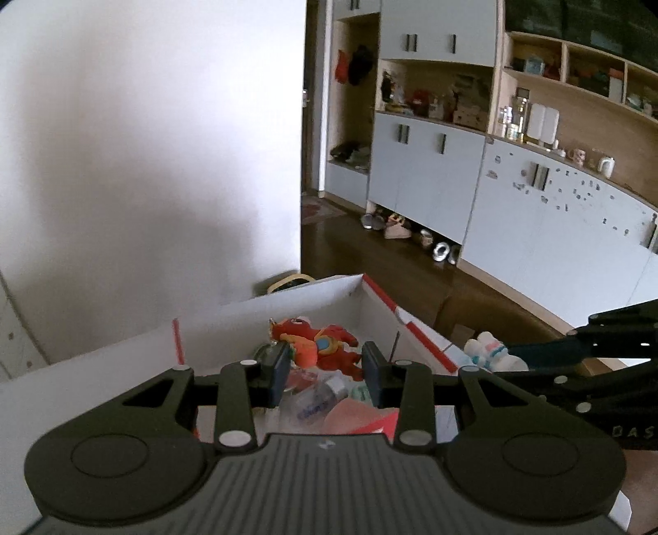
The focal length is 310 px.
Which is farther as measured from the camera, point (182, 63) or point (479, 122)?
point (479, 122)

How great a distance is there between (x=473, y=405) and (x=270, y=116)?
1144mm

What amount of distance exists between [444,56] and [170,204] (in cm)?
181.9

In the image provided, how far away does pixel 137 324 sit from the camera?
42.06 inches

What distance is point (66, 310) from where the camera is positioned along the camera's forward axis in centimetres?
83.6

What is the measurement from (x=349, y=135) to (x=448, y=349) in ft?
9.121

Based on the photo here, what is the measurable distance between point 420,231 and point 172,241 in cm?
175.9

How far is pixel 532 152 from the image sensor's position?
52.39 inches

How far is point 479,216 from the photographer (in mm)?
1766

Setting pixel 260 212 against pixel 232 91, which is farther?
pixel 260 212

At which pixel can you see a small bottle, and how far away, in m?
[325, 393], 0.351 m

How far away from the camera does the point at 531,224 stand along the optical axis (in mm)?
1489

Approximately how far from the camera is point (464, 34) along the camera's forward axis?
1304mm

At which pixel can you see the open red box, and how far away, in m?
(415, 329), 0.348 m

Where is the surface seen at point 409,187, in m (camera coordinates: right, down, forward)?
(0.628, -0.632, 2.161)

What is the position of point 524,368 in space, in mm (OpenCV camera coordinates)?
(110, 53, 138)

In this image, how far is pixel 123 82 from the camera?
0.644 meters

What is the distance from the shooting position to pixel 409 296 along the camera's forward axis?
177.3 centimetres

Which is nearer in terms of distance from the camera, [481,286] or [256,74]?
[256,74]
